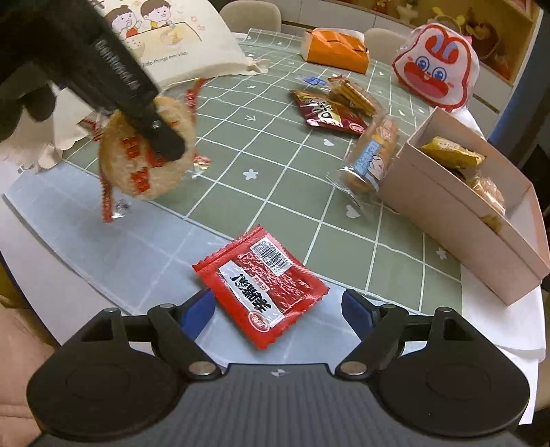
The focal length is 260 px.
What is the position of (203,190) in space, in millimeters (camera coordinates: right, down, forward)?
(-67, -37, 220)

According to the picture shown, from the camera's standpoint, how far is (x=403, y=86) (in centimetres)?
52.1

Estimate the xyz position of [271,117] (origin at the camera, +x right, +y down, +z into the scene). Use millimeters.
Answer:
(-9, -148, 308)

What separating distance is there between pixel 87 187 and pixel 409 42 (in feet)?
2.328

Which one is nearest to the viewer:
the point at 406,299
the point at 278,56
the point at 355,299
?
the point at 355,299

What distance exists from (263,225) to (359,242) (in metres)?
0.080

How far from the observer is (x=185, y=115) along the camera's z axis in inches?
6.53

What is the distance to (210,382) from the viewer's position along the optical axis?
0.170 feet

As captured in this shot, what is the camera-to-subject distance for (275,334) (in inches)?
5.80

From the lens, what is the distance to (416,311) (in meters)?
0.173

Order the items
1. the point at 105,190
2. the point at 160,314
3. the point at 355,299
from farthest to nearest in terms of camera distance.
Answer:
the point at 105,190 > the point at 355,299 > the point at 160,314

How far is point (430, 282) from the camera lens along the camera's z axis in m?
0.191

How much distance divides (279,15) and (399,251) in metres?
1.457

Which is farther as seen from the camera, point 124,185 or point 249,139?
point 249,139

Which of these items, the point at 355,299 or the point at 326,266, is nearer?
the point at 355,299

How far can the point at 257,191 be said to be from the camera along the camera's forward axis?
22.7 cm

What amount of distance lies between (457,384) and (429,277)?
0.176 metres

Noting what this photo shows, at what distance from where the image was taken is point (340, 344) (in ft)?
0.511

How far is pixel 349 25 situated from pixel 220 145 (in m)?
1.352

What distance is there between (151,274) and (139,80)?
0.128m

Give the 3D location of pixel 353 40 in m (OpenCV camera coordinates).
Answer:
(0.181, -0.466, 0.475)

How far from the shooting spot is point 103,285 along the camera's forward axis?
0.506ft

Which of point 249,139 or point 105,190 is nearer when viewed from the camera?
point 105,190
